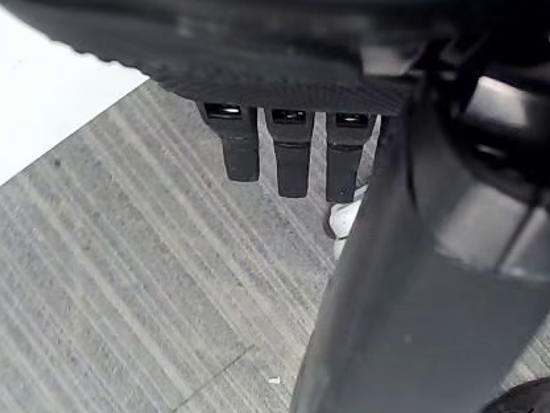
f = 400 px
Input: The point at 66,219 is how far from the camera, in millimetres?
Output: Maybe 684 mm.
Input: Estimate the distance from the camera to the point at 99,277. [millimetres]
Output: Approximately 669 mm.
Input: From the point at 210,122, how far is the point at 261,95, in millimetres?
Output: Just about 49 mm.
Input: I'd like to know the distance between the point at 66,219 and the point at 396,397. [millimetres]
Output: Around 693 mm, point to point.
